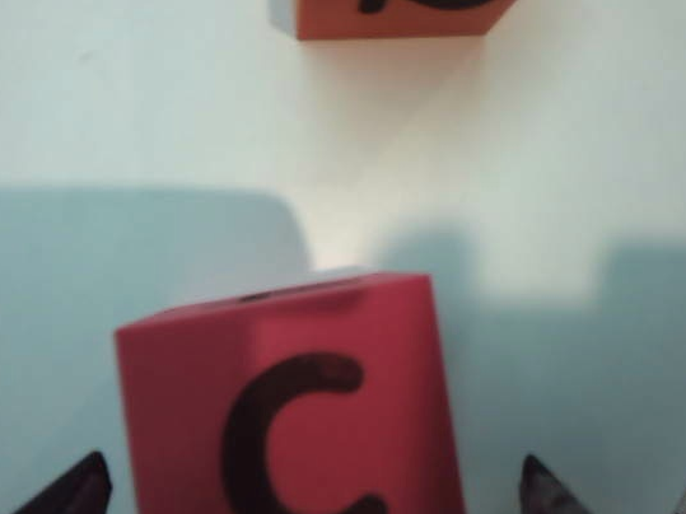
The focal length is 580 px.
Does pixel x=395, y=285 lie beyond 0.18 m of the camera? Return JSON.
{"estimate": false}

Does pixel x=152, y=69 lie beyond 0.3 m of the camera? Return JSON.
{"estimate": false}

Does pixel x=205, y=164 lie beyond 0.3 m of the camera? Return JSON.
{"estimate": false}

Does pixel x=410, y=211 lie beyond 0.3 m of the camera? Return JSON.
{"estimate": false}

Does pixel x=536, y=32 lie beyond 0.07 m of the camera? Return JSON.
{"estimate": true}

Does pixel x=656, y=328 lie beyond 0.1 m of the camera? Return JSON.
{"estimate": true}

how far away is pixel x=452, y=132 from the camera in this shot
In metres, please. Return JSON.
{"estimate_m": 0.149}

In the actual world, pixel x=205, y=164 is how far from pixel x=152, y=69 in metres? Return JSON.
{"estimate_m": 0.026}

